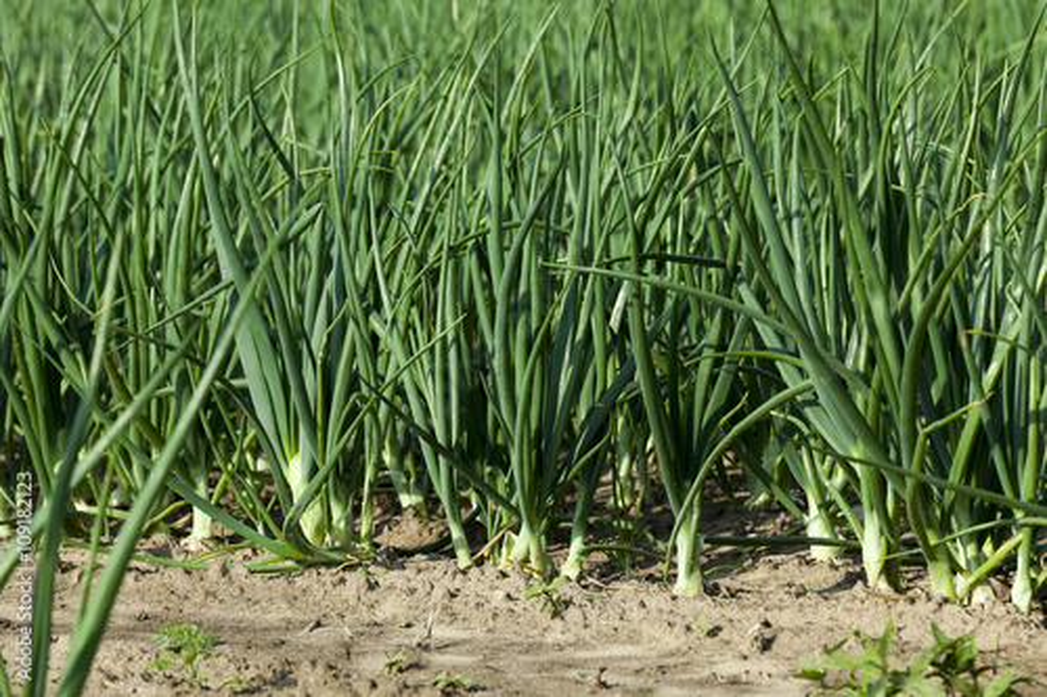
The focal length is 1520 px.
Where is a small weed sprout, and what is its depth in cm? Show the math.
Location: (185, 651)
Edges: (153, 641), (216, 656)
Size in the image = sqrt((216 - 153)**2 + (656 - 641)**2) = 65 px
True size ~ 5.0 cm
Distance from the camera = focal length * true size / size in the image = 1520 * 5.0 / 65 = 116.9 cm
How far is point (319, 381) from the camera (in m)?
1.345
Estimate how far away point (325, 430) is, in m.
1.371
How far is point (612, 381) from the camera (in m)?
1.351
